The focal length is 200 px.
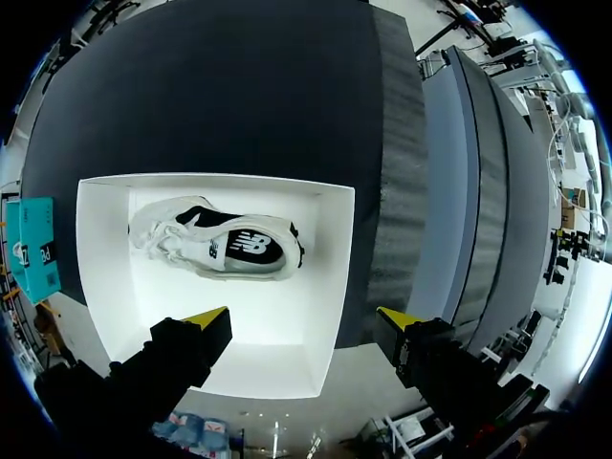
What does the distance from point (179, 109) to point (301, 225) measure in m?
0.324

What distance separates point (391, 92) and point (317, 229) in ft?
1.133

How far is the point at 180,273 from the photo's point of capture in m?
0.313

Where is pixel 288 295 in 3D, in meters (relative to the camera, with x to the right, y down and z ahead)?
(-0.029, 0.111, 0.351)

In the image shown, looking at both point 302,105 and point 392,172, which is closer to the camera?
point 302,105

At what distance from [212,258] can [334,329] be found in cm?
17.4

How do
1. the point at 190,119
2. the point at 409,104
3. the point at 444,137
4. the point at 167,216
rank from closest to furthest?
1. the point at 167,216
2. the point at 190,119
3. the point at 409,104
4. the point at 444,137

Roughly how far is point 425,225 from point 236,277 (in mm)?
385

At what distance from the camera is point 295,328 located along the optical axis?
1.192 feet

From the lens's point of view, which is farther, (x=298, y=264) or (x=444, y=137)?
(x=444, y=137)

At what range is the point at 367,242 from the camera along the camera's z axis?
0.366 metres

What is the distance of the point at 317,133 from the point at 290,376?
1.384 ft

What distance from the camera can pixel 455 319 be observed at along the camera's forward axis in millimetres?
473

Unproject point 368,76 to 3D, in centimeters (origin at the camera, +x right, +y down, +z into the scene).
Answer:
(13.7, -33.8, 31.7)

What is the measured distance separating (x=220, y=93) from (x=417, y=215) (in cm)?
46.0

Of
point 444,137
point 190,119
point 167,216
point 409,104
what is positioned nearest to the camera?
point 167,216

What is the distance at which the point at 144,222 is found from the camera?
0.236m

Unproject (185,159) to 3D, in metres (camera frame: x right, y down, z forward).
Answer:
(-0.208, -0.131, 0.290)

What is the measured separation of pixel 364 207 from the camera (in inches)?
13.93

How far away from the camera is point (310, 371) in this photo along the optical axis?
29.5 cm

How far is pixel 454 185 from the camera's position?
0.464 meters

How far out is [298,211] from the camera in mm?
333

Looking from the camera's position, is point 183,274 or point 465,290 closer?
point 183,274
